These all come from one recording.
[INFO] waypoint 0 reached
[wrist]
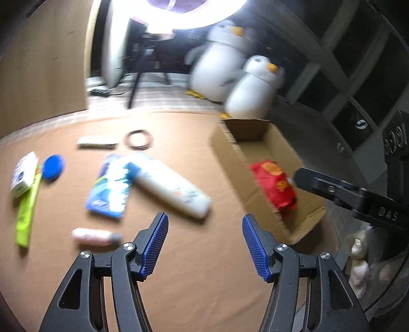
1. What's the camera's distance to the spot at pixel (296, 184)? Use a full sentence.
The photo places the spot at pixel (296, 184) at a depth of 5 inches.
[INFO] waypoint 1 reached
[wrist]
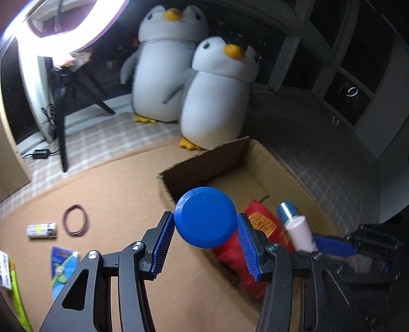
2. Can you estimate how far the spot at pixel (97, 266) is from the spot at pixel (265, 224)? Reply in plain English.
Straight-line distance, the spot at pixel (265, 224) to the spot at pixel (97, 266): 7 inches.
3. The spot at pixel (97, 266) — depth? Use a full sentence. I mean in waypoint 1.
Seen from the camera, the spot at pixel (97, 266) lies at a depth of 2 inches.
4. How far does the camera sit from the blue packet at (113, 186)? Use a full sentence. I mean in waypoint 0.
The range from the camera to the blue packet at (113, 186) is 9 inches.
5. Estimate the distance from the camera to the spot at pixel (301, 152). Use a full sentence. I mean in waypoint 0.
The depth of the spot at pixel (301, 152) is 20 inches.
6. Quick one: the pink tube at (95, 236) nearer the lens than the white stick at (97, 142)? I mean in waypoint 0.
yep
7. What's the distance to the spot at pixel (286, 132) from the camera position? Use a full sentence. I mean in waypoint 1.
The depth of the spot at pixel (286, 132) is 17 inches.
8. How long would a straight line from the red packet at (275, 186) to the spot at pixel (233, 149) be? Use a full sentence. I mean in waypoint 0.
distance from the red packet at (275, 186) to the spot at pixel (233, 149) is roughly 4 inches
